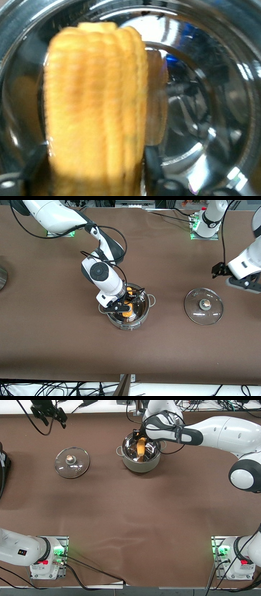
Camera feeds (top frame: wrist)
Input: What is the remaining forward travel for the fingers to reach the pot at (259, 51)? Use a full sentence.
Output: Along the tool axis, the pot at (259, 51) sits beyond the tool tip by 5 millimetres.
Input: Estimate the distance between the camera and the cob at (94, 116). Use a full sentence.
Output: The cob at (94, 116) lies at roughly 140 millimetres from the camera.
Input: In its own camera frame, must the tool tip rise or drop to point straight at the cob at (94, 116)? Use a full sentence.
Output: From the wrist cam's viewpoint, getting the tool on the cob at (94, 116) means going up.
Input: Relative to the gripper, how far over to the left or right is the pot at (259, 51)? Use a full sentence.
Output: To be in line with the pot at (259, 51), the fingertips should slide 94 millimetres to the right.
